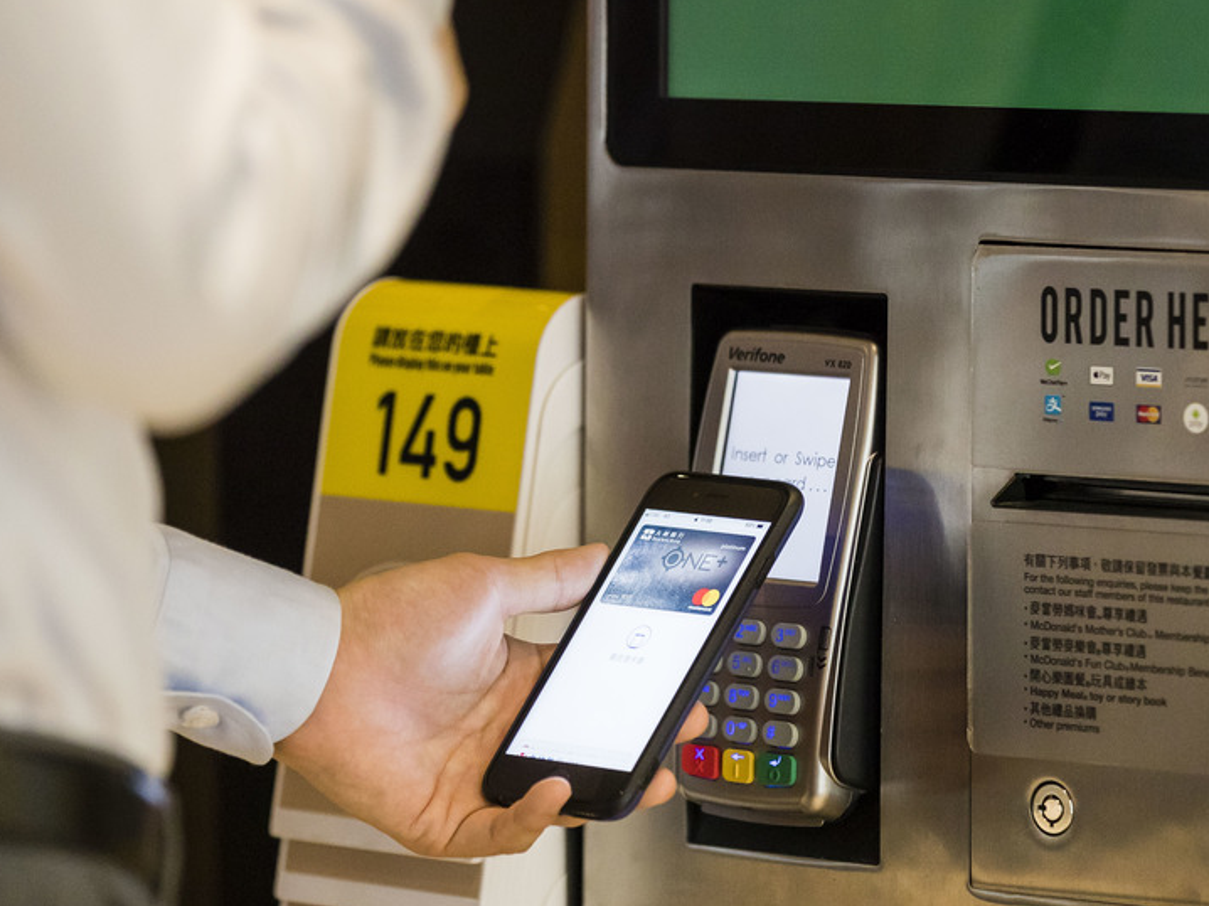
What would the phone screen at <639, 640> measure tip to tip?
[A] 7 inches
[B] 4 inches
-> B
Okay, and how long is the payment terminal at <805, 583>?
[A] 7 inches
[B] 5 inches
-> A
